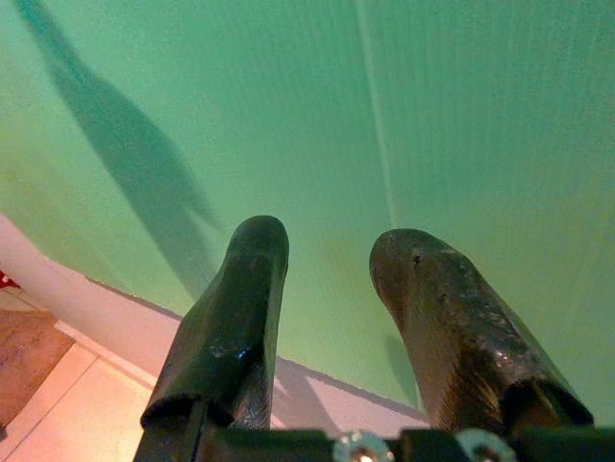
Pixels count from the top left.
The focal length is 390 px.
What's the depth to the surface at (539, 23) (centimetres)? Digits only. 7.3
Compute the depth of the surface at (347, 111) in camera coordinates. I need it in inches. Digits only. 4.2
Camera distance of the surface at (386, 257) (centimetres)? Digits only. 10.3
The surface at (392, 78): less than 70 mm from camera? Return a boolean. False
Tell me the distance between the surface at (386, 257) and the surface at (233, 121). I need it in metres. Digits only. 0.070
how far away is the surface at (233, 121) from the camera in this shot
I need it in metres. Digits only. 0.133
